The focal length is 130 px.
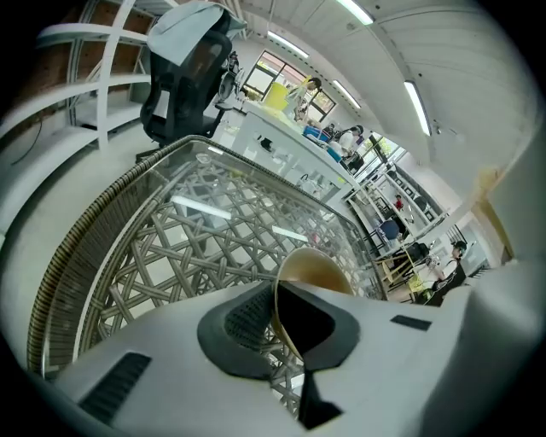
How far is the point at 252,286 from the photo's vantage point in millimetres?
92

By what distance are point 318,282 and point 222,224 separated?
0.150 meters

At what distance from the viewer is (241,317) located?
68 millimetres

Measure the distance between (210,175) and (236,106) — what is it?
17.578 feet

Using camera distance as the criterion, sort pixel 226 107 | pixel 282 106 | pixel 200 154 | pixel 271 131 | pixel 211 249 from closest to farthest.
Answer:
pixel 211 249, pixel 200 154, pixel 271 131, pixel 282 106, pixel 226 107

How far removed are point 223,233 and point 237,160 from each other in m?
0.197

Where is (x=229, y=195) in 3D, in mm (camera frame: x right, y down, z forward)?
(-75, -36, 210)

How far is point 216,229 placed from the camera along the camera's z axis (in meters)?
0.162

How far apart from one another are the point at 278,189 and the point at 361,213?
3.861 m

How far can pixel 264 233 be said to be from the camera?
20.6 centimetres

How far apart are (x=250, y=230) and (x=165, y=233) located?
0.372 ft

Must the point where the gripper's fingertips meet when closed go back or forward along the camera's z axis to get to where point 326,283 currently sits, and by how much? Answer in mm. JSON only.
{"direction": "forward", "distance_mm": 35}

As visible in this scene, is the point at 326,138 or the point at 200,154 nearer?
the point at 200,154

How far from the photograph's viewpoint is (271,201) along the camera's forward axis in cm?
26.7

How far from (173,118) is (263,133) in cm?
65.5

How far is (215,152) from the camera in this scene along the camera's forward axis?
0.254 meters

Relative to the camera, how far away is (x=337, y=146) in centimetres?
66.9

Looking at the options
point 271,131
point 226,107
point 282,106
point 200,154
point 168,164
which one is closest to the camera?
point 168,164

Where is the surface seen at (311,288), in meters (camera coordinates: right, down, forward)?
(0.030, 0.055, 0.088)

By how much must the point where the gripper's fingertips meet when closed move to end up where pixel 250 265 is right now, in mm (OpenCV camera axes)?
(-37, 10, 49)

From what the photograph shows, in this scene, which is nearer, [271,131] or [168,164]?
[168,164]

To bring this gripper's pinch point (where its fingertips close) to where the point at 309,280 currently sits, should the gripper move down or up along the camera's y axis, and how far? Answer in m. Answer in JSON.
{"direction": "down", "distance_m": 0.025}

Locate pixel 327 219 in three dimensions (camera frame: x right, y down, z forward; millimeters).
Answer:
(160, 8, 362)

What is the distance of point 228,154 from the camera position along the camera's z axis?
0.275 meters

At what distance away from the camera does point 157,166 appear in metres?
0.153

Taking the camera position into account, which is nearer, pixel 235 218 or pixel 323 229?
pixel 235 218

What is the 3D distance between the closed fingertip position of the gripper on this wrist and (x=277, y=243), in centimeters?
9.9
